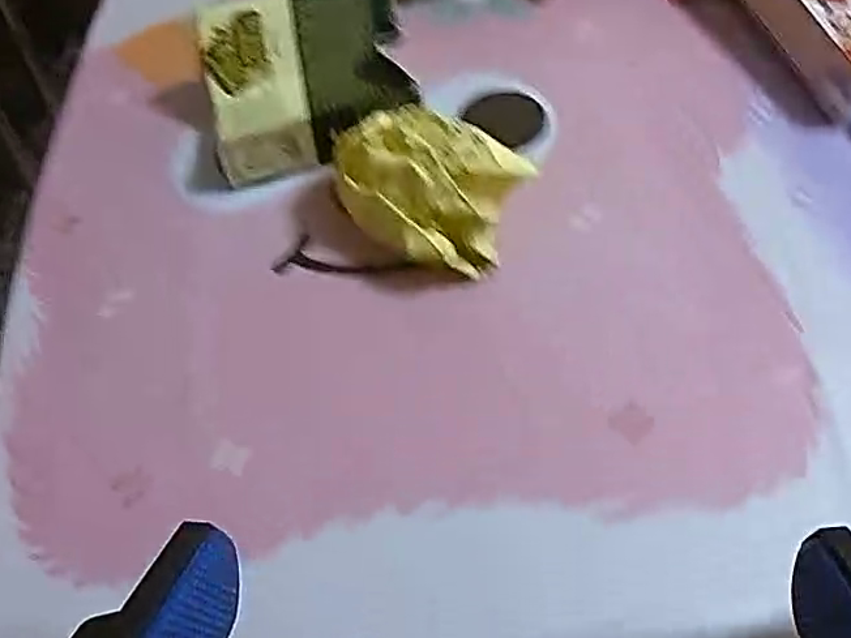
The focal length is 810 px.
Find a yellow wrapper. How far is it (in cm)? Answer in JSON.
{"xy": [423, 180], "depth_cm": 29.5}
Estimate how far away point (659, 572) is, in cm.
26.5
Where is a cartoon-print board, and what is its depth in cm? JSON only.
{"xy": [735, 333], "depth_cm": 31.3}
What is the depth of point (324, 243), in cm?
33.2
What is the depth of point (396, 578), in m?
0.262
